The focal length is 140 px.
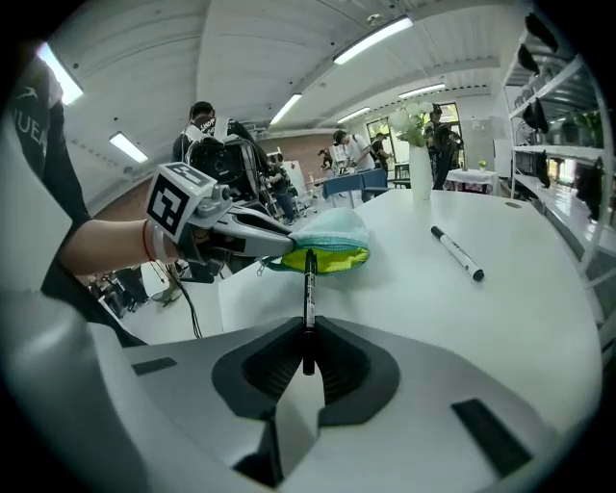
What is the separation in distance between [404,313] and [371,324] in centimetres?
4.0

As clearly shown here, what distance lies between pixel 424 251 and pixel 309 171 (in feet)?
15.441

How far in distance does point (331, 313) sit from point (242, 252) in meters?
0.132

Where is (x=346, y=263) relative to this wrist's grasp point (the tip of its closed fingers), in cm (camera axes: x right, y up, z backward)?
(5.9, 2.8, -9.7)

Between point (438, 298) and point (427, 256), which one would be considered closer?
point (438, 298)

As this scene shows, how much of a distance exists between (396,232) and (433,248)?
93 millimetres

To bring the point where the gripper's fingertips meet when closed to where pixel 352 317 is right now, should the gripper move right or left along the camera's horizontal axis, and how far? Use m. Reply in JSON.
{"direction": "right", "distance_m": 0.057}

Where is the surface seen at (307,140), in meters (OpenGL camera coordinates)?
(-0.065, 3.398, -4.096)

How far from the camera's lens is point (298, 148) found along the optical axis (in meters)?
4.024

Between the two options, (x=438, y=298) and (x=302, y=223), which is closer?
(x=438, y=298)

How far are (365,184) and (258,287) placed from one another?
78.19 inches

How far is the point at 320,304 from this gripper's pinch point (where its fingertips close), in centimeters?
8.6

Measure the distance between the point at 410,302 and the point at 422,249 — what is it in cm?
11.9

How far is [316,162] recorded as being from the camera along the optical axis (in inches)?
170.69

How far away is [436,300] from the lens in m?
0.131

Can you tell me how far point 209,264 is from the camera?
179mm

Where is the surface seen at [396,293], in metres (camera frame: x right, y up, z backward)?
(0.108, -0.060, -0.163)

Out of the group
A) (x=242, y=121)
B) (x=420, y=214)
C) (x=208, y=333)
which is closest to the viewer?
(x=420, y=214)

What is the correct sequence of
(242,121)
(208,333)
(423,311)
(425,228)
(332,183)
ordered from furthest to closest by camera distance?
(242,121), (332,183), (208,333), (425,228), (423,311)

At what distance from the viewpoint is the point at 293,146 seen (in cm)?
394.5

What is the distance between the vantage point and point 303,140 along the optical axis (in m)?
4.042

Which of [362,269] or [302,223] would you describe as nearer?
[362,269]

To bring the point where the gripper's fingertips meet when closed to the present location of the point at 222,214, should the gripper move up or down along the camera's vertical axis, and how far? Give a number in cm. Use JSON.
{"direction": "up", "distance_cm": 9.4}

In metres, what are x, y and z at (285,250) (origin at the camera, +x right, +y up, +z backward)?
(-0.031, -0.007, -0.188)

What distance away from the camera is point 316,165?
4.354 metres

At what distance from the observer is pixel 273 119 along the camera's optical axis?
2.675 meters

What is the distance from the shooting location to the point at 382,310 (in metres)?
0.149
